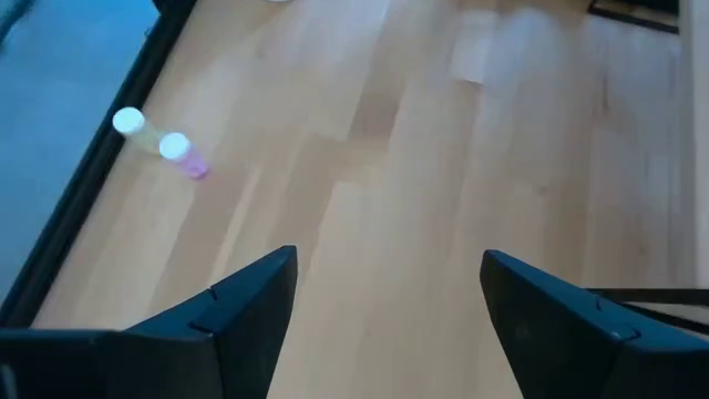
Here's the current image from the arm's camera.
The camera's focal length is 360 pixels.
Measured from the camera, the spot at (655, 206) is 407 millimeters away.
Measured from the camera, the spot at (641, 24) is 487 millimeters away.
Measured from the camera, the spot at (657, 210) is 406 millimeters away.
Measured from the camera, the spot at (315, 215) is 390 millimeters away.
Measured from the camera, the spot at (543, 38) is 474 millimeters away.
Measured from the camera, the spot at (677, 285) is 380 millimeters away.
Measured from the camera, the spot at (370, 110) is 431 millimeters away.
